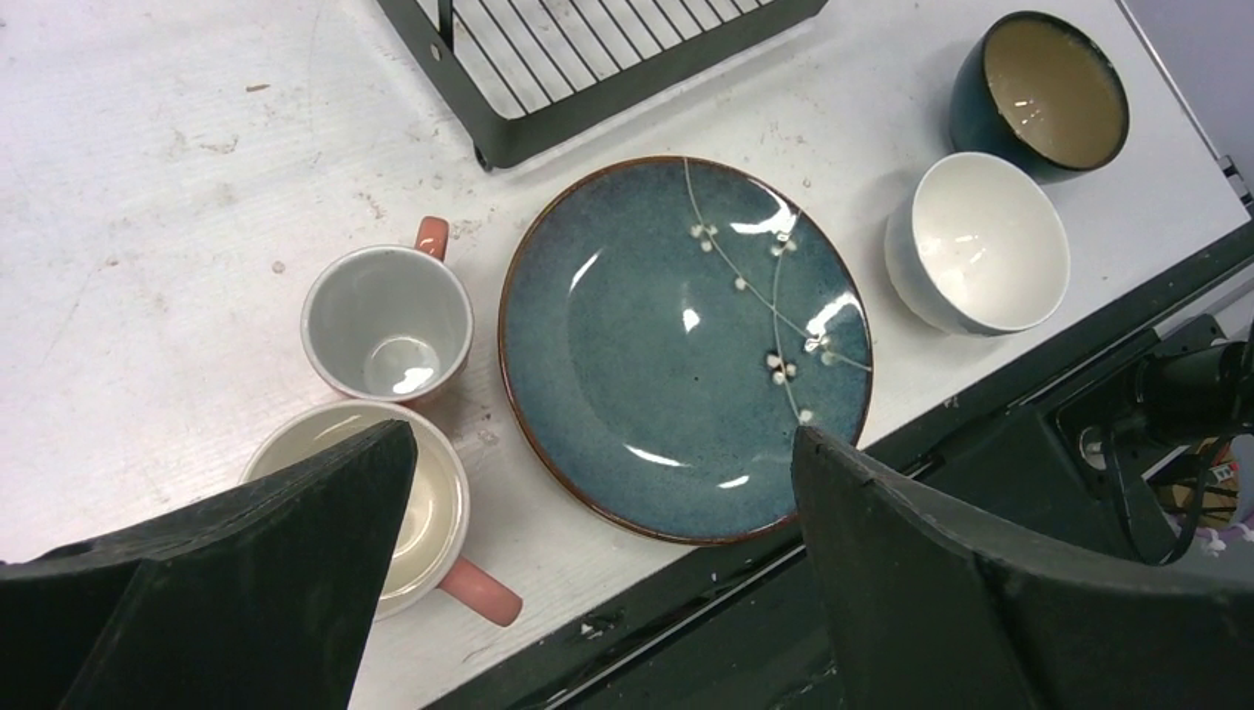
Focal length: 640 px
If the mug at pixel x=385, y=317 is the reference, is the dark bowl at pixel x=1038, y=104 closer to the camera or farther away?
Farther

Is the 0.24 metres opening of the gripper wide enough for the white bowl at pixel x=978, y=255? True or false?
True

Given the teal plate at pixel x=685, y=339, is the dark bowl at pixel x=1038, y=104 down or up from it in the picture?
Up

Considering only horizontal position, should the dark bowl at pixel x=1038, y=104 be moved right or left to be centred in the frame?
Left

Which direction, right or left, gets the dark bowl at pixel x=1038, y=104 over to the mug?
Left

